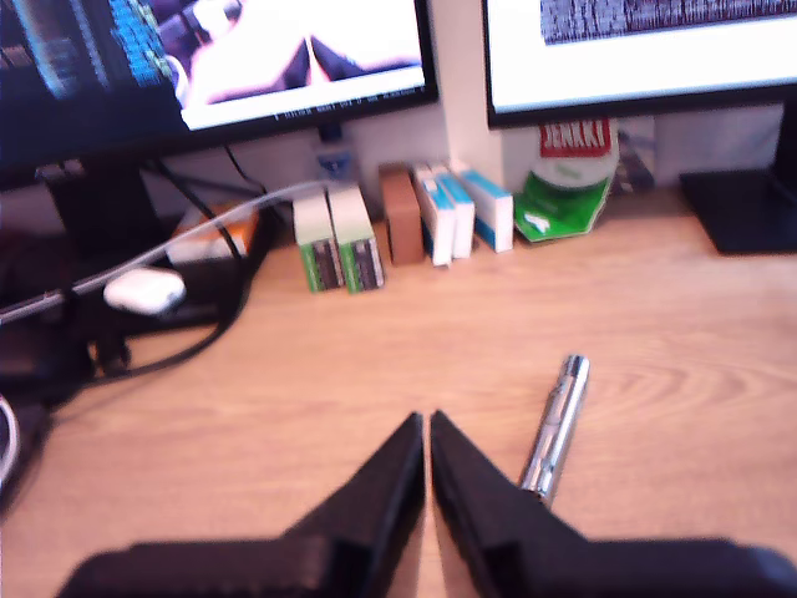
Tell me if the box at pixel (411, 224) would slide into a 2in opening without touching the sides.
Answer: yep
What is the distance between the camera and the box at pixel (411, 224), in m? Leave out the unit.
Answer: 0.494
